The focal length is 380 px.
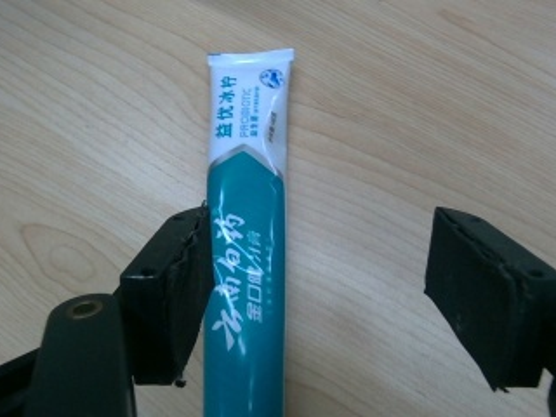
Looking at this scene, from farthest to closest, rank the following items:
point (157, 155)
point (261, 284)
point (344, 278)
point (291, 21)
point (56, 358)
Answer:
point (291, 21)
point (157, 155)
point (344, 278)
point (261, 284)
point (56, 358)

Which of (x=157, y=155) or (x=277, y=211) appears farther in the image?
(x=157, y=155)

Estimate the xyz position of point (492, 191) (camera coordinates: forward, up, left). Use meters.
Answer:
(0.182, 0.008, -0.105)

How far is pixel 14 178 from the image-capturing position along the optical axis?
192 millimetres

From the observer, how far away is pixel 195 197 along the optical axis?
0.18m

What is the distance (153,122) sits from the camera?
199 mm

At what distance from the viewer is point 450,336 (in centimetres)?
16.2

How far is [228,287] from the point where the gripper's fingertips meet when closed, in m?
0.05

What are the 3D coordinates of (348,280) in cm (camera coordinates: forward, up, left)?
(17.1, -3.3, -3.2)

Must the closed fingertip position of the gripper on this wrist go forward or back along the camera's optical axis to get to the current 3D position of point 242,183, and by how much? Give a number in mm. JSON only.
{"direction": "forward", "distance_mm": 53}

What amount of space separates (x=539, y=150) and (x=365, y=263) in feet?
0.36

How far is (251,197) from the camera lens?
16.4 cm

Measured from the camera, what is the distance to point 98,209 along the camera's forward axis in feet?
0.61

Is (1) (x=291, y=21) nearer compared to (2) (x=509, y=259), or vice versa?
(2) (x=509, y=259)

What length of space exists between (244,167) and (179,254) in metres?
0.10

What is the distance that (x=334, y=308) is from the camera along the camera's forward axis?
0.17 metres

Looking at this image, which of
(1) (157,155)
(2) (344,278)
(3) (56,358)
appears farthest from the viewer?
(1) (157,155)

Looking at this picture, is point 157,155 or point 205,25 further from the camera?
point 205,25

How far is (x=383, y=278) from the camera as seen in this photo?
6.71 inches

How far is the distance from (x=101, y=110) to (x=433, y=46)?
0.19m

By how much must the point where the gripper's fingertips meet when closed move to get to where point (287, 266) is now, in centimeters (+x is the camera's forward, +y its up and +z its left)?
(6.1, -2.0, 0.7)

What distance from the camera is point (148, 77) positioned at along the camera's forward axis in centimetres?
20.8

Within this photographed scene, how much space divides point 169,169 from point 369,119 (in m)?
0.11

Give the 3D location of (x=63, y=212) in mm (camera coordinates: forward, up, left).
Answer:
(185, -2, 104)

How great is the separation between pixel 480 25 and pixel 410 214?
0.13 m

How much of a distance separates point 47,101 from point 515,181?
0.25 metres

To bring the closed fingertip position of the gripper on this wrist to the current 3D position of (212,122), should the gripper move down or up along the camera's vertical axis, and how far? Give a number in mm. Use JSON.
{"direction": "up", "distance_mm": 47}
